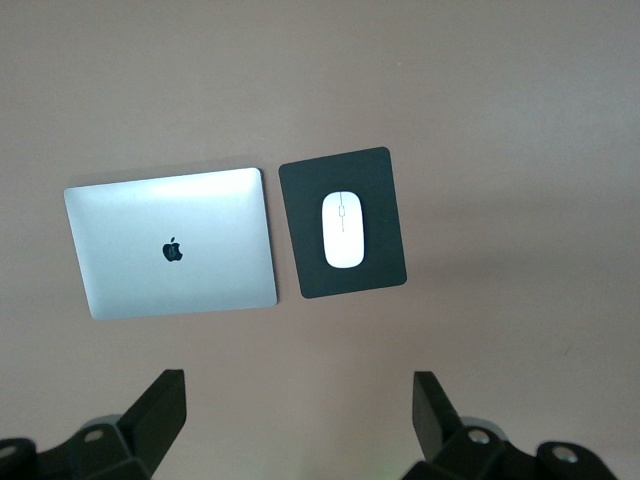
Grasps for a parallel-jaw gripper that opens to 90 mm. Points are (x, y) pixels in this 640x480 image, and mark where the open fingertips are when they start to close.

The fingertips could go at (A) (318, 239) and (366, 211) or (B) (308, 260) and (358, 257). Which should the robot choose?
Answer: A

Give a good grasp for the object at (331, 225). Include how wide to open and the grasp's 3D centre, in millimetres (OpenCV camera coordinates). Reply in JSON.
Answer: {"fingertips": [[317, 230], [368, 227]], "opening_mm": 76, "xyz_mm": [29, -23, 578]}

